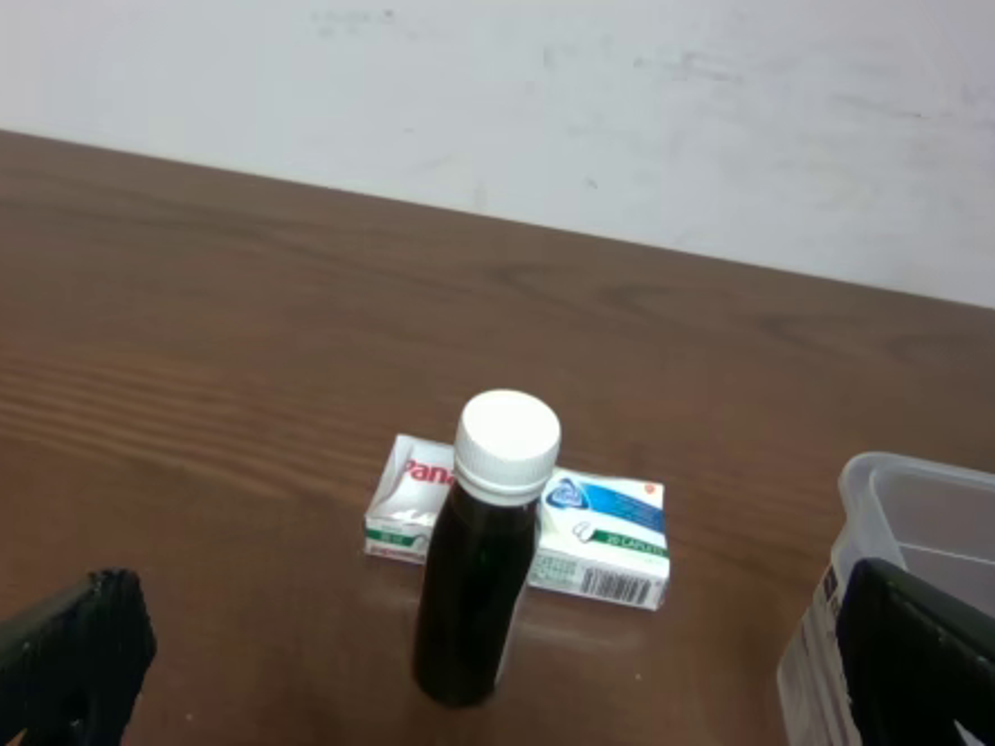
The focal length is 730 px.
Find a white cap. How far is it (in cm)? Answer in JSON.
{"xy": [508, 432], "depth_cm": 20.9}
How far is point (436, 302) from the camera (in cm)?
48.8
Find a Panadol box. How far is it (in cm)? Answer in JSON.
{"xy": [603, 556], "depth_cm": 28.1}
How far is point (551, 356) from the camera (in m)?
0.45
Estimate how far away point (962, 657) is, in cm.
7.1
